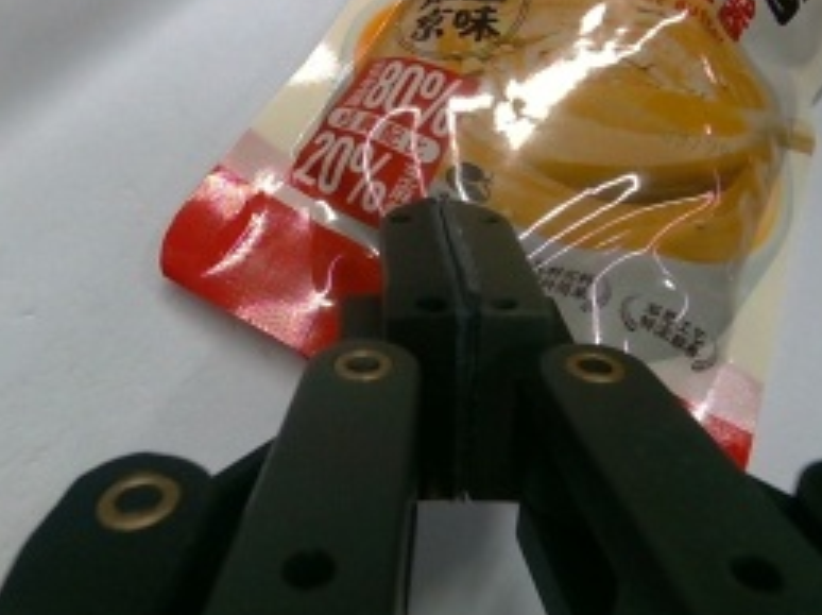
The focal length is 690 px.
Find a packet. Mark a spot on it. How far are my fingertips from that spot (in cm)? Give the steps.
Where the fingertips would meet: pixel (453, 293), depth ≈ 11.2 cm
Packet: pixel (571, 65), depth ≈ 11.1 cm
Forward = object depth - fingertip depth = 11.1 - 11.2 = -0.1 cm
Right of the fingertips ≈ 1.9 cm
Down from the fingertips ≈ -3.7 cm
Straight-line distance = sqrt(forward^2 + right^2 + down^2) = sqrt((-0.1)^2 + 1.9^2 + (-3.7)^2) = 4.2 cm
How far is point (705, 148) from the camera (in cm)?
10.8
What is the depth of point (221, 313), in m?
0.110
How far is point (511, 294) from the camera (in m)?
0.079
